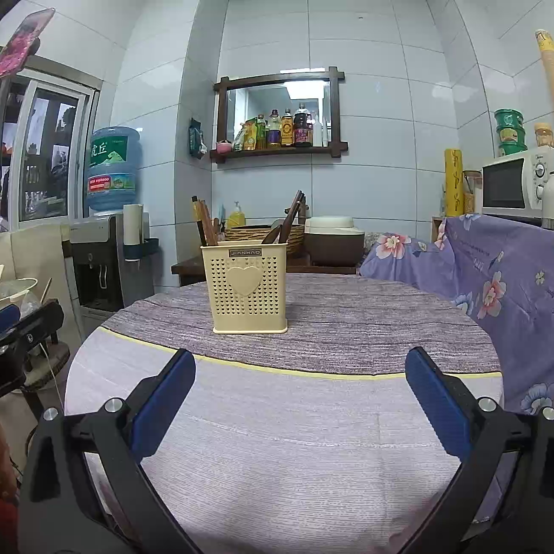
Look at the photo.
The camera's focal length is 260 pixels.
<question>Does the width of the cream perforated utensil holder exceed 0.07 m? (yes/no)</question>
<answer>yes</answer>
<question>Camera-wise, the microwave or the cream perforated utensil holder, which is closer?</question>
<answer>the cream perforated utensil holder</answer>
